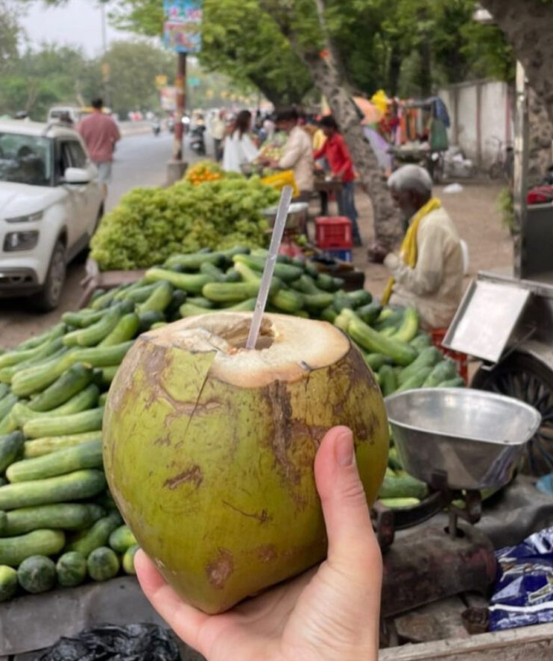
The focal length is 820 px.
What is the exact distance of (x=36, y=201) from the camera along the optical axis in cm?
856

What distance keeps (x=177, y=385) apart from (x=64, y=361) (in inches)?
106

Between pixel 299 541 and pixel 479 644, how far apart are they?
1.36 meters

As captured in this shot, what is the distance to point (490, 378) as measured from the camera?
4.84 meters

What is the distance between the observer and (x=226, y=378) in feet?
4.19

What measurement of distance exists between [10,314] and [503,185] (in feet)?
51.5

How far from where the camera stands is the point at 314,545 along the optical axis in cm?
131

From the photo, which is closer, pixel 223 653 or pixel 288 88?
pixel 223 653

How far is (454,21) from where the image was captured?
24281mm

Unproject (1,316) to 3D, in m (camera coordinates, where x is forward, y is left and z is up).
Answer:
(8.81, 2.93, 0.15)

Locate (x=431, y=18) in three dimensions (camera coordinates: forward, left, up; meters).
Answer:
(23.90, -4.52, 9.13)

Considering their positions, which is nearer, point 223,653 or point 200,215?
point 223,653

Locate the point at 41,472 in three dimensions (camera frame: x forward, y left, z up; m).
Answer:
(3.30, 0.94, -0.56)

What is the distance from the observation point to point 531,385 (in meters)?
4.51

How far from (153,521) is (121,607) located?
5.97 ft

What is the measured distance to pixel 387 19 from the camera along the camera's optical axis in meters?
24.5

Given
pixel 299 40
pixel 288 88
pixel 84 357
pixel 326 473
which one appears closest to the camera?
pixel 326 473

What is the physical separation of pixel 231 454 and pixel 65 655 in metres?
1.73

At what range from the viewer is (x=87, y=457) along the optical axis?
129 inches

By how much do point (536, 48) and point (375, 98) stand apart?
62.0 ft

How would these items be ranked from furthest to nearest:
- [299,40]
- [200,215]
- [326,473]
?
[299,40]
[200,215]
[326,473]

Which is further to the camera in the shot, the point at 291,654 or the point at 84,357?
the point at 84,357

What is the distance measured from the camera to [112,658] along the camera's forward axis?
2.62m
